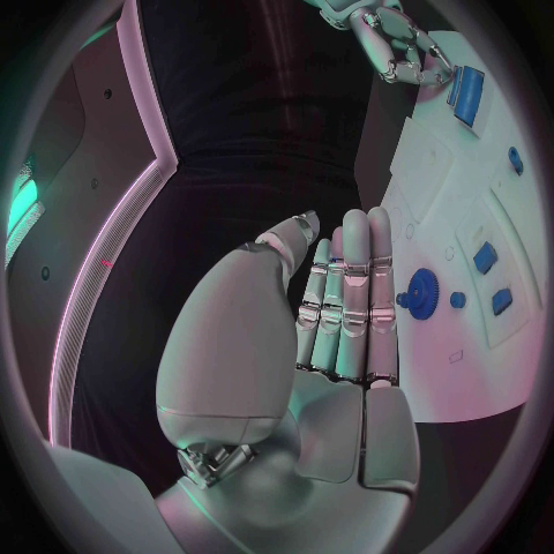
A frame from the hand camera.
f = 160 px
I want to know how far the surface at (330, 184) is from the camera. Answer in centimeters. about 92.8 centimeters
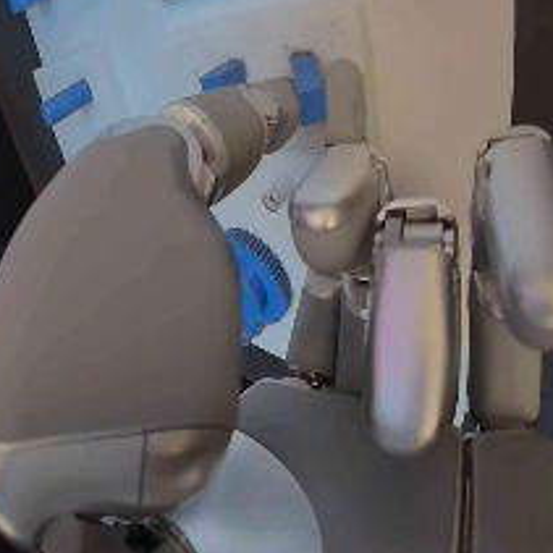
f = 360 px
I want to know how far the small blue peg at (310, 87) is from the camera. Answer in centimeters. about 11.6 centimeters
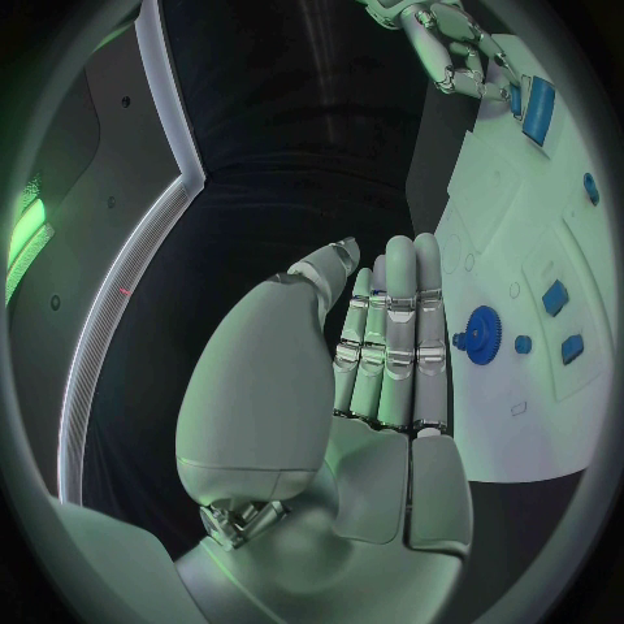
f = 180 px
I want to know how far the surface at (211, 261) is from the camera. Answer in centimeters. about 93.6 centimeters
